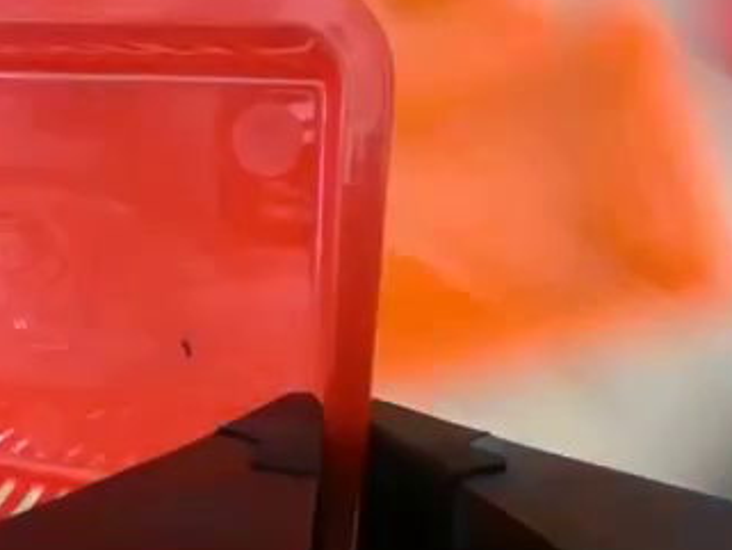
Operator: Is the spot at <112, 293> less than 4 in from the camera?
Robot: no
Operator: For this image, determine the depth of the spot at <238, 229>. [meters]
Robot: Estimated at 0.169 m.
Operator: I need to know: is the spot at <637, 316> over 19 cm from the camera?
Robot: yes
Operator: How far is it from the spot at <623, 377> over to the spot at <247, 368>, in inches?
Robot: Somewhere around 8.3 in.
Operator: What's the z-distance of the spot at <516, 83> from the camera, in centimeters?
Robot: 34.3 cm or so.
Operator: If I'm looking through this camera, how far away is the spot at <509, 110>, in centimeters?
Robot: 34.2 cm from the camera.
